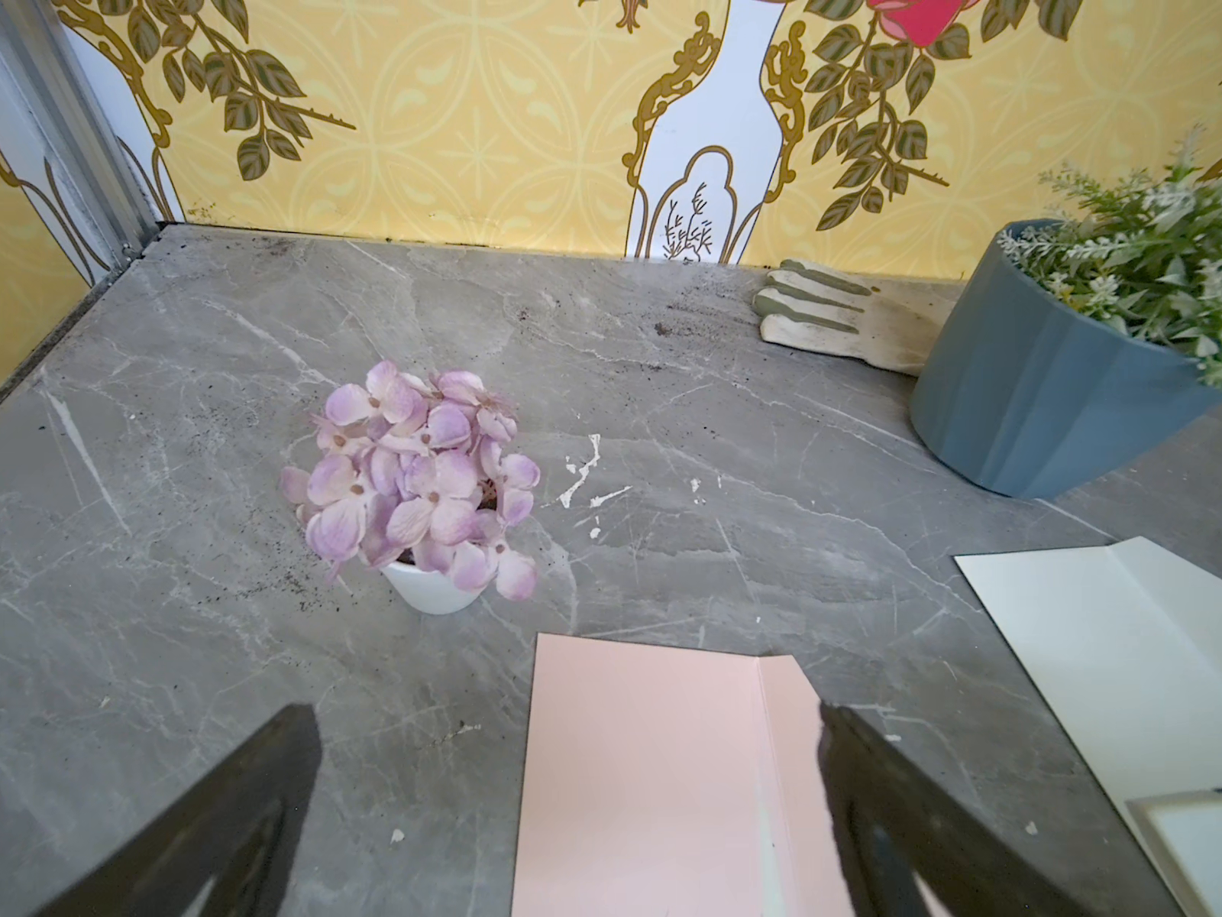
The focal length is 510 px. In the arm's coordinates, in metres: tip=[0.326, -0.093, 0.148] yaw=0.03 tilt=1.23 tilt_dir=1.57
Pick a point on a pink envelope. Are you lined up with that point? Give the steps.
Pink envelope: at (673, 819)
Spot straight below the gripper: (524, 852)
Gap right in the image ≈ 0.060 m
Gap up in the image ≈ 0.010 m
Image right, in the arm's axes = (cos(yaw), sin(yaw)) = (cos(0.03), sin(0.03)) = (1.000, 0.030)
Image up, in the arm's axes = (-sin(yaw), cos(yaw)) = (-0.030, 1.000)
Move = gap right · image right + gap up · image up = 0.060 · (1.000, 0.030) + 0.010 · (-0.030, 1.000) = (0.060, 0.012) m
Goal = tip + move = (0.326, -0.093) + (0.060, 0.012) = (0.386, -0.081) m
Distance to move = √(0.060² + 0.012²) = 0.061 m
Lined up (within 0.02 m)? 0.061 ≥ 0.02, so no
